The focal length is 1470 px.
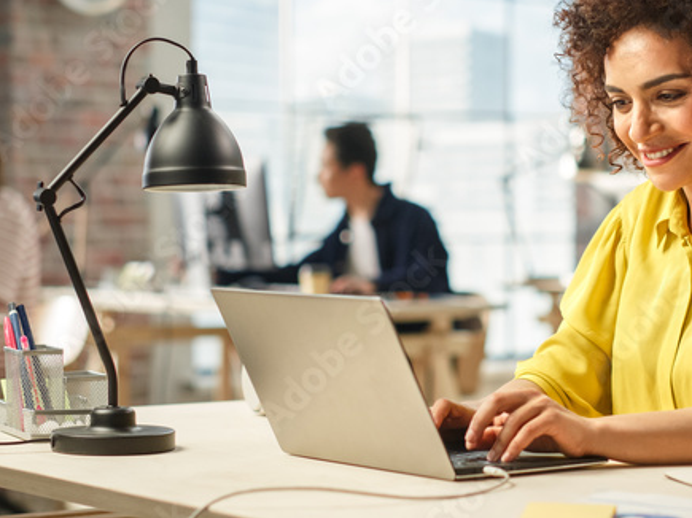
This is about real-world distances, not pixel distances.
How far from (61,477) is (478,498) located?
46cm

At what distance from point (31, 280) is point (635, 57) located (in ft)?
9.99

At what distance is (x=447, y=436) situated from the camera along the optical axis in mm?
1726

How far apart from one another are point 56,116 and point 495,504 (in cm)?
545

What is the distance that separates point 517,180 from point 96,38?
290 cm

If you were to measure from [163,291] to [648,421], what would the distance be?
4.36m

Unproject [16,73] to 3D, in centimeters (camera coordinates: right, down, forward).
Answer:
(-141, -80, 654)

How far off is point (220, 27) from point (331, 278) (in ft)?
8.41

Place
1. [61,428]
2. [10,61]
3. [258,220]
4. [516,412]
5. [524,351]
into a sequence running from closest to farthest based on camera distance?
[516,412] → [61,428] → [258,220] → [10,61] → [524,351]

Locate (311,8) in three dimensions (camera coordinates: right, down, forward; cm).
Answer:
(-18, -133, 788)

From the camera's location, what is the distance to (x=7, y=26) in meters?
6.58

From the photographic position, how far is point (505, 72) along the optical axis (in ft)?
28.1

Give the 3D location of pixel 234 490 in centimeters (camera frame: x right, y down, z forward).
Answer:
(-11, 23, 149)

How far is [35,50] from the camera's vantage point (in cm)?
659

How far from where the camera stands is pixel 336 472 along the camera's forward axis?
62.6 inches

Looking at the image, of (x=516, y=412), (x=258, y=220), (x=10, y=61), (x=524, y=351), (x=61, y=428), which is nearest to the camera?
(x=516, y=412)

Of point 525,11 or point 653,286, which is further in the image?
point 525,11

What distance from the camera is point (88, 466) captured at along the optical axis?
1.68 meters

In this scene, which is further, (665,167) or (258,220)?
(258,220)

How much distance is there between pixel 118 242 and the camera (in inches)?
267

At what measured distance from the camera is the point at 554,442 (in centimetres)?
164

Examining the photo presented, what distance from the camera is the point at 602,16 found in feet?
6.47
